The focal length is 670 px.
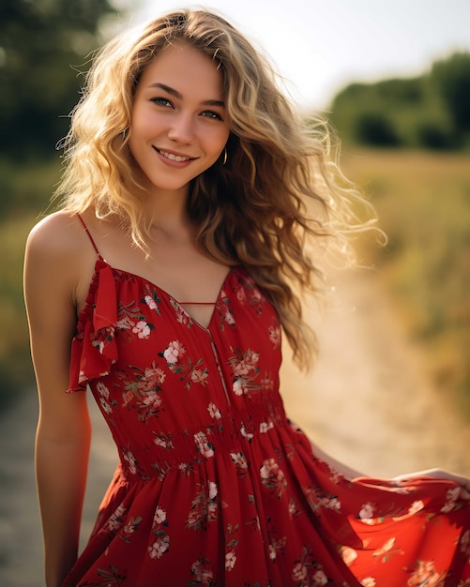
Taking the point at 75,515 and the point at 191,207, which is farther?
the point at 191,207

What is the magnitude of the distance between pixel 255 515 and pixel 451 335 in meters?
5.49

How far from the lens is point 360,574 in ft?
6.95

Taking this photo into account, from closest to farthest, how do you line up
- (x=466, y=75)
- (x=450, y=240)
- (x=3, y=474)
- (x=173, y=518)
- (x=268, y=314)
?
(x=173, y=518) → (x=268, y=314) → (x=3, y=474) → (x=450, y=240) → (x=466, y=75)

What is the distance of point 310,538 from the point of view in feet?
6.94

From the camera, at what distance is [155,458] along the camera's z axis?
203 centimetres

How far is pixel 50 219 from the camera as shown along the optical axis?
1973 mm

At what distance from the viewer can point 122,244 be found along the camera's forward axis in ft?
6.93

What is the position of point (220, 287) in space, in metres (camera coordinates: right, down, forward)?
(-0.05, -0.02, 2.31)

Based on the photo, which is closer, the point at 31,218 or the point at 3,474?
the point at 3,474

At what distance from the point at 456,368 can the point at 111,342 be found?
5006 millimetres

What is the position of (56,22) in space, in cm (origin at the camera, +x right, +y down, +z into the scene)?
(-413, -627, 1543)

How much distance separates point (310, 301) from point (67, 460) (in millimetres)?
6351

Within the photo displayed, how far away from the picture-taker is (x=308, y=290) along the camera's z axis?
111 inches

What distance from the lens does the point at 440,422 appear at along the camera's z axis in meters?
5.44

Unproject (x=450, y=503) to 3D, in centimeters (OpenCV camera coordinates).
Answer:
(70, 68, 217)

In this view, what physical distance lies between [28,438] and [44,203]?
7.04 metres

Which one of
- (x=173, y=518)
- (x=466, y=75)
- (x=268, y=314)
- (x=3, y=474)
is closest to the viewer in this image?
(x=173, y=518)

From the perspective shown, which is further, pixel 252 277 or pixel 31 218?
pixel 31 218

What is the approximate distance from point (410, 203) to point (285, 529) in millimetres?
11915

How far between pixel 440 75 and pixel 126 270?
3026cm

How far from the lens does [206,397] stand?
2.04 metres

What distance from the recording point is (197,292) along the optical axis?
2.20 meters
